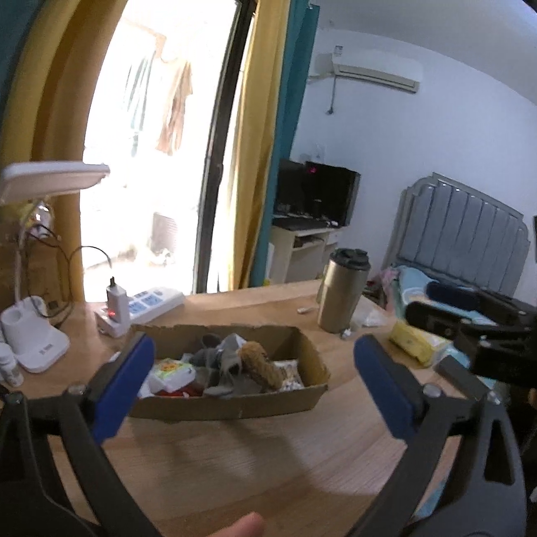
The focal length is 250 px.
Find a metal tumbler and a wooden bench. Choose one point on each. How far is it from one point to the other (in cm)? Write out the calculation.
Metal tumbler: pixel (343, 291), depth ~ 46.2 cm
Wooden bench: pixel (254, 463), depth ~ 22.8 cm
Gap across the image ~ 24.8 cm
Depth gap = 46.2 - 22.8 = 23.4 cm
Distance = sqrt(gap across the image**2 + depth gap**2) = sqrt(24.8**2 + 23.4**2) = 34.1 cm
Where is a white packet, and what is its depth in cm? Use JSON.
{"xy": [171, 372], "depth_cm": 27.9}
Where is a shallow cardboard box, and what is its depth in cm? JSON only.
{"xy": [229, 403], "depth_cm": 25.5}
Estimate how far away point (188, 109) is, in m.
1.412
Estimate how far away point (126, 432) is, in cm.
23.0
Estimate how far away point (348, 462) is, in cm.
23.0
